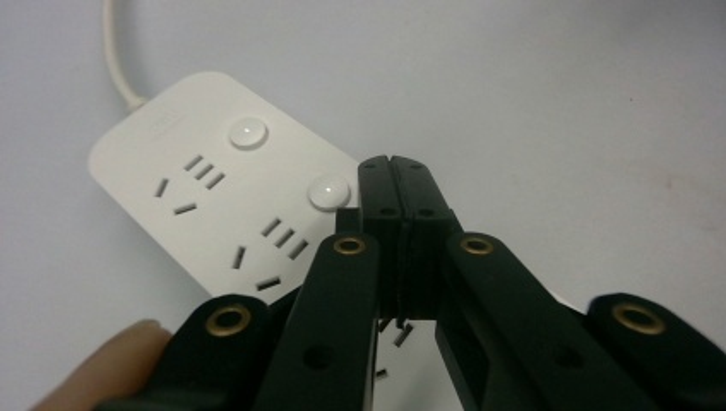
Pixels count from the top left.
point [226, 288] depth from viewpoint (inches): 4.6
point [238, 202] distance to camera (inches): 5.2
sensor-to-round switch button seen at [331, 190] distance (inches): 5.2
